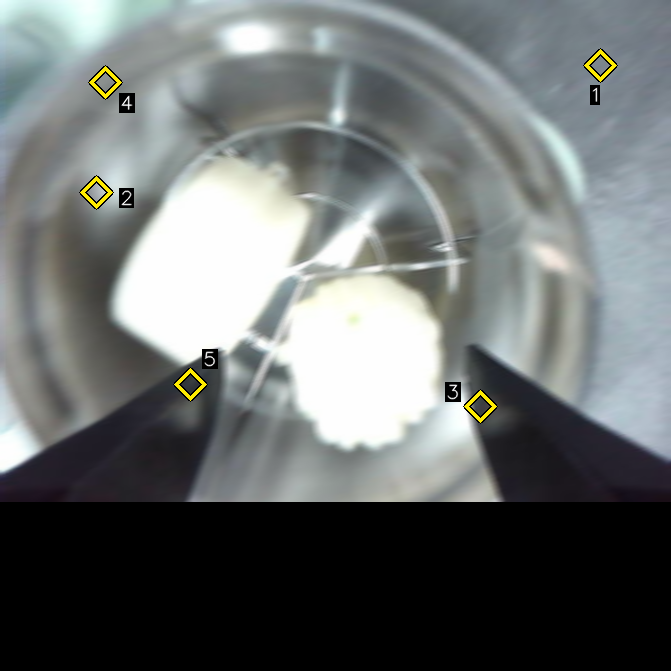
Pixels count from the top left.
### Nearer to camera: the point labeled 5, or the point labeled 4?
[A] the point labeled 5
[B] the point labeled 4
[A] the point labeled 5

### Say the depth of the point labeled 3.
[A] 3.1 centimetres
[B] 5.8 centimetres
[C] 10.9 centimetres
[C] 10.9 centimetres

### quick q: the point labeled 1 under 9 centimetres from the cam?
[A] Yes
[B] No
[B] No

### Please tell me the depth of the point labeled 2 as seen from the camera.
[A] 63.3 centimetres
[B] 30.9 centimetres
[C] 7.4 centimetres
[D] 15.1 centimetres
[D] 15.1 centimetres

